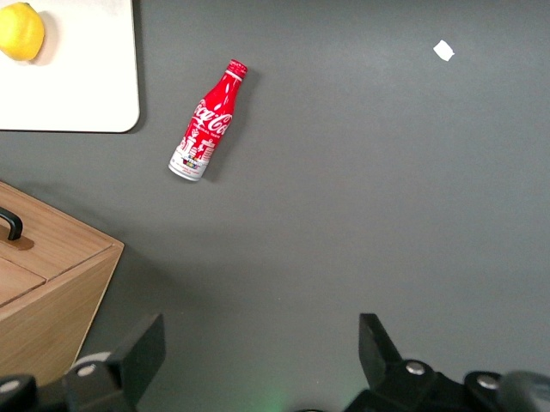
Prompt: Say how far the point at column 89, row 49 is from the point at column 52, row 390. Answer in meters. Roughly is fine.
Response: 0.56m.

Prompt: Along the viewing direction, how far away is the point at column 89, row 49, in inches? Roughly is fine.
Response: 20in.

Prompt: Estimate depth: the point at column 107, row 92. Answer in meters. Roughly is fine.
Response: 0.52m.

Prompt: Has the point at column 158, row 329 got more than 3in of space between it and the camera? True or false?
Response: True.

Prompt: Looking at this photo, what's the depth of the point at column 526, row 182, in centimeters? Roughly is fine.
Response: 52cm.

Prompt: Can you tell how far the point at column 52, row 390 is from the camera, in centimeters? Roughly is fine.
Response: 10cm.

